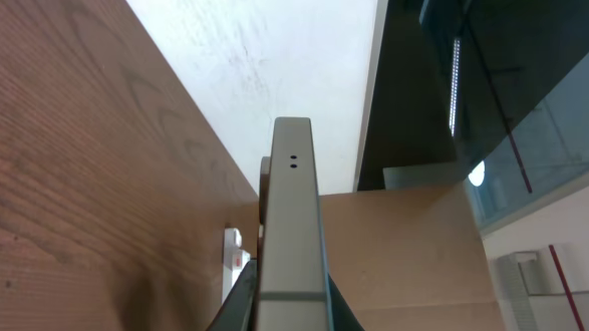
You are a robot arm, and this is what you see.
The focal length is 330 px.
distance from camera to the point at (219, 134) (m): 0.80
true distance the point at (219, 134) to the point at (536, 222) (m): 2.42
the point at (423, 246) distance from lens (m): 1.10
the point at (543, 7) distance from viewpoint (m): 0.62
